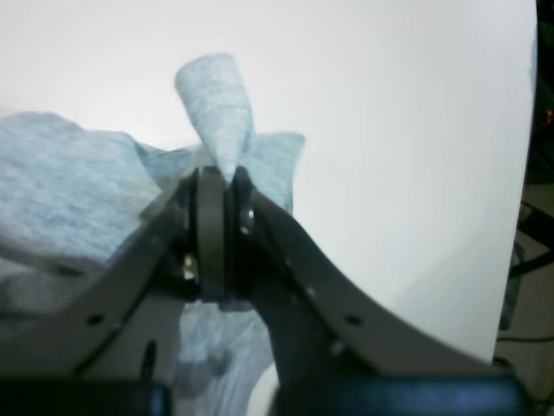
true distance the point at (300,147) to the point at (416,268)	170 millimeters
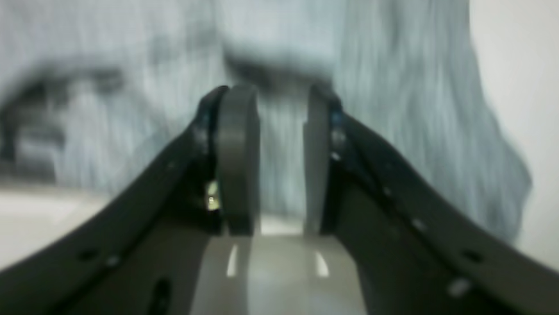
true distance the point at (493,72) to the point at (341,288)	123 millimeters
